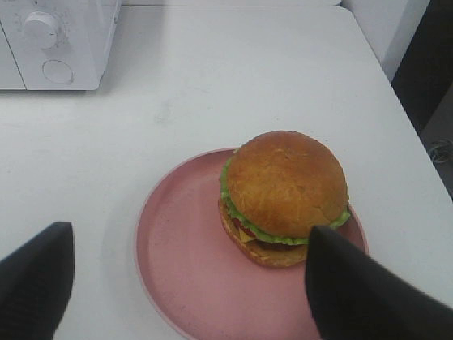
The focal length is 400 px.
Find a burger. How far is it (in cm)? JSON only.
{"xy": [284, 196], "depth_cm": 32.2}
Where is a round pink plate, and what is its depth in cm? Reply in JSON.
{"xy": [185, 266], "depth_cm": 37.6}
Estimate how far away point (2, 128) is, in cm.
50.3
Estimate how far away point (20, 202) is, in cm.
42.8
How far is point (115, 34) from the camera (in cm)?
63.8
